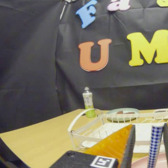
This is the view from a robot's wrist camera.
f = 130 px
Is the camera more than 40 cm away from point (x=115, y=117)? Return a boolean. True
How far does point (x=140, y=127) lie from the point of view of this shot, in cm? 45.5 cm
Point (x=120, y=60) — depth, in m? 0.939 m
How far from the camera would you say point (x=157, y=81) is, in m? 0.785 m
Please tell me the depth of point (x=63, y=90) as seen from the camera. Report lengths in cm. 119.1 cm
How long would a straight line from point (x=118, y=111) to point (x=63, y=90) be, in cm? 59.3 cm
